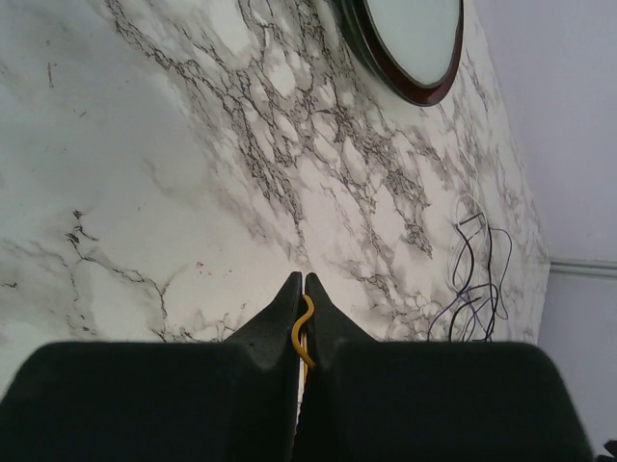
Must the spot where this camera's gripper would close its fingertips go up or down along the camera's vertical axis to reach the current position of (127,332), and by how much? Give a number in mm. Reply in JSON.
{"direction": "down", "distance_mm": 28}

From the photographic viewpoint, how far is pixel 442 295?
42.7 centimetres

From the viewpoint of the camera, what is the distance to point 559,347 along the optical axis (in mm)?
833

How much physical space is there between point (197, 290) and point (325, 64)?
0.588 feet

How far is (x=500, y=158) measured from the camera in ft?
1.87

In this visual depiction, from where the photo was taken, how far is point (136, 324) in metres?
0.17

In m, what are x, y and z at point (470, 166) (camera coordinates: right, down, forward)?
(0.206, -0.084, 0.477)

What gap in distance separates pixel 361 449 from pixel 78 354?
26 millimetres

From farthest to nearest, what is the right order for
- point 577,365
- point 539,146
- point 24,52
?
point 577,365 → point 539,146 → point 24,52

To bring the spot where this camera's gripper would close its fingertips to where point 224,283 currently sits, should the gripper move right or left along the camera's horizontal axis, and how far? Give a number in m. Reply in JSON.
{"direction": "left", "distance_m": 0.041}

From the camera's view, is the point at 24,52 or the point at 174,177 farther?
the point at 174,177

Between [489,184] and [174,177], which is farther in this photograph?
[489,184]

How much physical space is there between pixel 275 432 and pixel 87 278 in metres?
0.13

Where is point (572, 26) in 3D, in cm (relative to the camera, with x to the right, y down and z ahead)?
(34.5, -27.0, 48.9)

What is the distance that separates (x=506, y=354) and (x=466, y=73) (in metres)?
0.50

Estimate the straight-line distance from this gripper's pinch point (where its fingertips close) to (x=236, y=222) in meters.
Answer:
0.08

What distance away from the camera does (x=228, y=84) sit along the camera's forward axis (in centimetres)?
20.7

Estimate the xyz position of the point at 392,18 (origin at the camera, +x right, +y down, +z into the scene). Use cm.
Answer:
(6.5, -16.5, 28.8)

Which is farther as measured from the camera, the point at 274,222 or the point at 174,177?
the point at 274,222

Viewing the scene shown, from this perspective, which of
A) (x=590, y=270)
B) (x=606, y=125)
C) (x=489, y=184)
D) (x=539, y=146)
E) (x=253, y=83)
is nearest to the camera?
(x=253, y=83)

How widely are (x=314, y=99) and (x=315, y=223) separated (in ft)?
0.28

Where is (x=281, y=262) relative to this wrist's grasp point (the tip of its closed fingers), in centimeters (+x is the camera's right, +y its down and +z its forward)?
(-1.1, 0.1, 9.2)

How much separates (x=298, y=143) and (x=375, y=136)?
0.09 metres

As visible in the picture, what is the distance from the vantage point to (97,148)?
0.527ft

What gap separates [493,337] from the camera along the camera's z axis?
1.866 feet

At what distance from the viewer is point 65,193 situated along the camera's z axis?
5.99 inches

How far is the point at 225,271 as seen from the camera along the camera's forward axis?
210 mm
